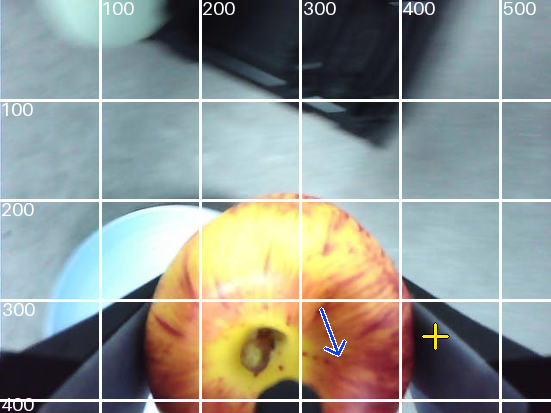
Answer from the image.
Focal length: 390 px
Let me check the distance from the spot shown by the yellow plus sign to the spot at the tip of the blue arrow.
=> 2.7 cm
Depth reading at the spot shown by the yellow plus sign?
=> 9.4 cm
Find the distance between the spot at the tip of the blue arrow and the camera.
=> 8.3 cm
